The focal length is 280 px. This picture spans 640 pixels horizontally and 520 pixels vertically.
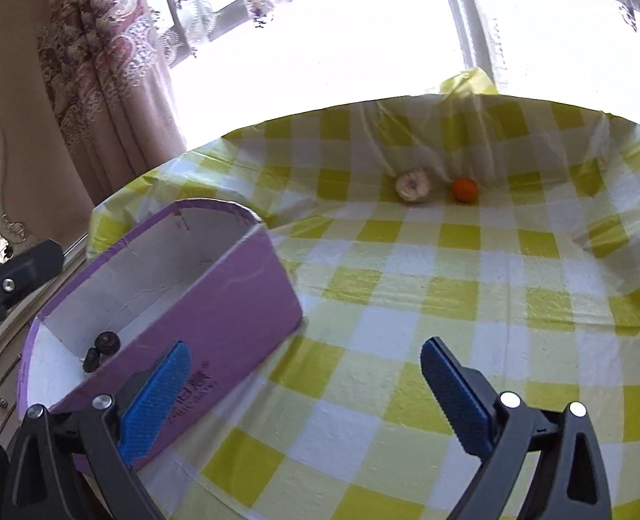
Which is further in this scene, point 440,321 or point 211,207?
point 211,207

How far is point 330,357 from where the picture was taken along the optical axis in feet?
0.832

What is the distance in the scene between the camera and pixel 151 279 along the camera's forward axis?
39.0cm

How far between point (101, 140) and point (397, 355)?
704 mm

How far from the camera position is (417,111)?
1.250 feet

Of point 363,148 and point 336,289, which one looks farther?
point 363,148

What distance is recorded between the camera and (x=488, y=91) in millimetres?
336

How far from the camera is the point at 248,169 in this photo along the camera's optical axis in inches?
20.28

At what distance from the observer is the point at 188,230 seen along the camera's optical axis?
16.28 inches

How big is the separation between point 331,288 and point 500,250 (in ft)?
0.715

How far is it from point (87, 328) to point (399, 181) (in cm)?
56.3

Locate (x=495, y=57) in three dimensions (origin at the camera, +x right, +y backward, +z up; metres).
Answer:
(0.316, -0.328, 0.356)

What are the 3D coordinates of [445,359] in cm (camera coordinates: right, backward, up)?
(4.4, -8.6, -3.4)

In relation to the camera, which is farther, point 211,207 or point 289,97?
point 289,97

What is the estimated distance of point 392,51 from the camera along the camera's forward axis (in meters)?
0.416

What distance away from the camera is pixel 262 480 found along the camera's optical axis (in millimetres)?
168

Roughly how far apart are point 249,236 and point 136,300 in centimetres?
29.1
